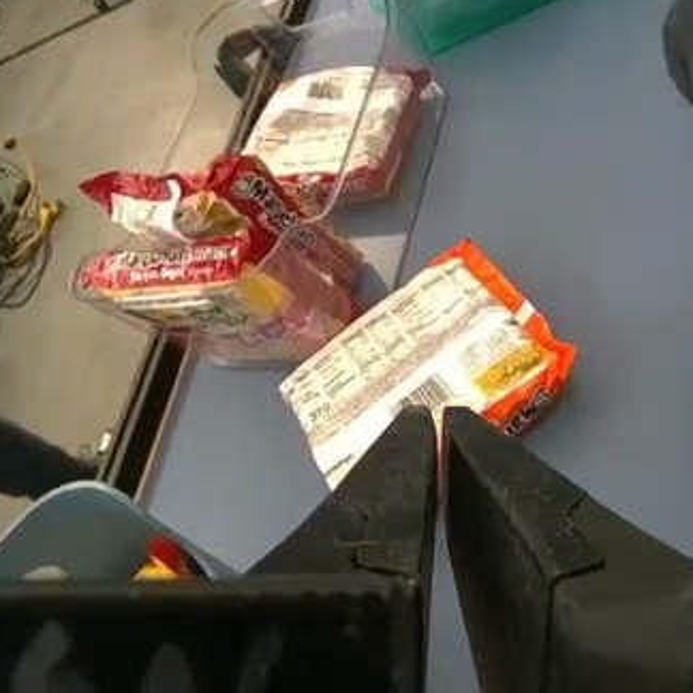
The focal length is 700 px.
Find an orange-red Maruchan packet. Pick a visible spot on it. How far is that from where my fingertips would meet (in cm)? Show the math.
Where the fingertips would meet: pixel (438, 435), depth ≈ 11.0 cm
Orange-red Maruchan packet: pixel (450, 347), depth ≈ 33.4 cm
Forward = object depth - fingertip depth = 33.4 - 11.0 = 22.4 cm
Right of the fingertips ≈ 2.7 cm
Down from the fingertips ≈ -0.3 cm
Distance = √(forward² + right² + down²) = √(22.4² + 2.7² + (-0.3)²) = 22.6 cm
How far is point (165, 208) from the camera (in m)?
0.358
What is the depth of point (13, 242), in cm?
277.0
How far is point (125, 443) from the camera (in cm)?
45.2
